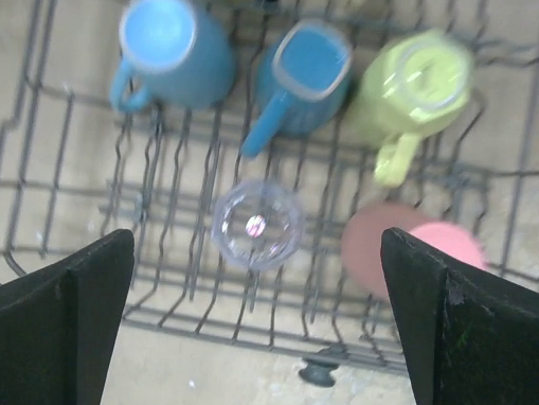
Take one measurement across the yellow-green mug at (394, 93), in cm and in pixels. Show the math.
Actual size ≈ 7.0 cm
Edge pixels: (367, 70), (440, 131)
Apparent size = √((440 − 367)² + (131 − 70)²) = 95 px
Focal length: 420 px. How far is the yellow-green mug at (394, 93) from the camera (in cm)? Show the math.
Depth = focal length × actual size / apparent size = 420 × 7.0 / 95 = 30.9 cm
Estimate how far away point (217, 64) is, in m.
0.332
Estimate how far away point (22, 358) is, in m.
0.081
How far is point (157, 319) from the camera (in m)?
0.411
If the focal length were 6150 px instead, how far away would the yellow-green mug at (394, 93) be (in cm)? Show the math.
Depth = focal length × actual size / apparent size = 6150 × 7.0 / 95 = 453.2 cm
